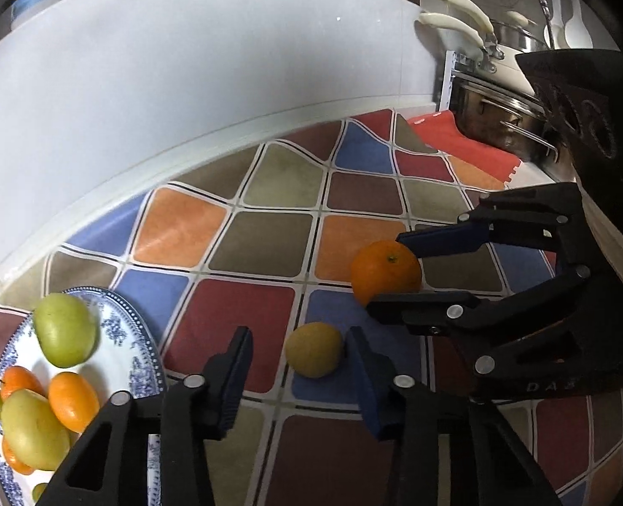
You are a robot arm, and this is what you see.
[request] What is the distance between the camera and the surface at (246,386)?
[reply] 11.6 centimeters
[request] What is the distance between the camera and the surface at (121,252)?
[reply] 17.2 centimeters
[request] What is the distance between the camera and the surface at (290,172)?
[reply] 24.2 centimeters
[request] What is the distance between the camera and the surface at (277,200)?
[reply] 22.8 centimeters
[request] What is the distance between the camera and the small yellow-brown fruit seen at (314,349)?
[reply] 11.2 centimeters
